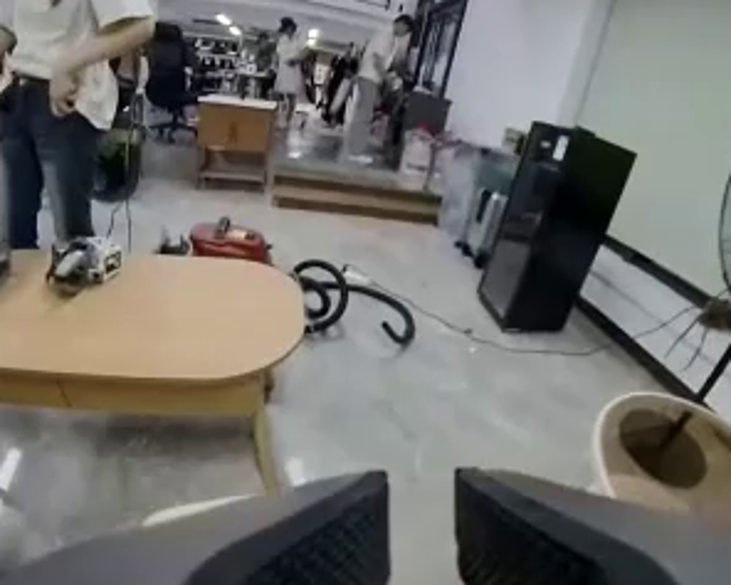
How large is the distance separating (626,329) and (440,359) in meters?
1.24

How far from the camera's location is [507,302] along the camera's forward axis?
5.867 feet

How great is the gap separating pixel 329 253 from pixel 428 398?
4.184ft

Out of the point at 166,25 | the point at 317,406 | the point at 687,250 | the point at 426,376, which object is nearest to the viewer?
the point at 317,406

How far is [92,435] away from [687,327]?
2.49 metres

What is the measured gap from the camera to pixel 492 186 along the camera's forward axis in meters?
2.48

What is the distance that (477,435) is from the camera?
3.867 feet

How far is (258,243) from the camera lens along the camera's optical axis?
130.0 cm

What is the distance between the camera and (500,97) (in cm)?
317.9

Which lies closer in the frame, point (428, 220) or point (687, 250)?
point (687, 250)

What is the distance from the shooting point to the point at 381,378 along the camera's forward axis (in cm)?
138.0

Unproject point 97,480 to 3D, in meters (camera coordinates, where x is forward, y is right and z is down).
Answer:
(0.835, -0.722, 0.485)

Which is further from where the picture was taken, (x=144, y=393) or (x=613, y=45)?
(x=613, y=45)

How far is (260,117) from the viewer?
2811 millimetres

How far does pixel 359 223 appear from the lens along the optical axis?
292.6 centimetres

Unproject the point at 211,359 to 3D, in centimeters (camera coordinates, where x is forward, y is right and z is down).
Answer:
(68.7, -29.4, 12.5)

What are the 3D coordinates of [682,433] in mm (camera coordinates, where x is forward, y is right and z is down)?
(750, 847, 387)

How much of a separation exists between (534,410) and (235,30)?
337.43 inches

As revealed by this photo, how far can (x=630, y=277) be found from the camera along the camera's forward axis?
1.95 m

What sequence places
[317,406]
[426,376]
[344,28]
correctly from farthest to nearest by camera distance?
1. [344,28]
2. [426,376]
3. [317,406]

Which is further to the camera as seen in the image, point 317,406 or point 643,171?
point 643,171

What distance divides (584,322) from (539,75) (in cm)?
210.5

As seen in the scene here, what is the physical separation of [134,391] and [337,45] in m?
8.52
